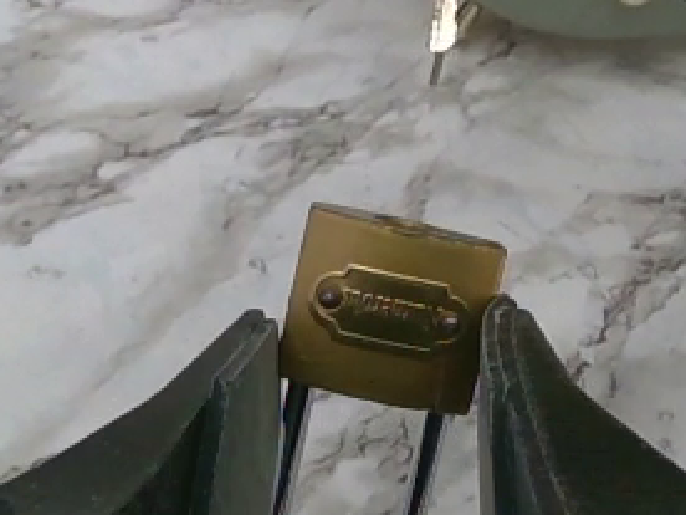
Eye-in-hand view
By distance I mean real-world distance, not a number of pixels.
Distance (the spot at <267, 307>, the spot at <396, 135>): 11.7 cm.
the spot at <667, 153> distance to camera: 46.0 cm.
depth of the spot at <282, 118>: 44.8 cm.
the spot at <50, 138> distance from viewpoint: 42.3 cm.
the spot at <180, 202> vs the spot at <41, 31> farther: The spot at <41, 31>.
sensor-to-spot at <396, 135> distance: 44.8 cm.
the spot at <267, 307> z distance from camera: 37.4 cm.
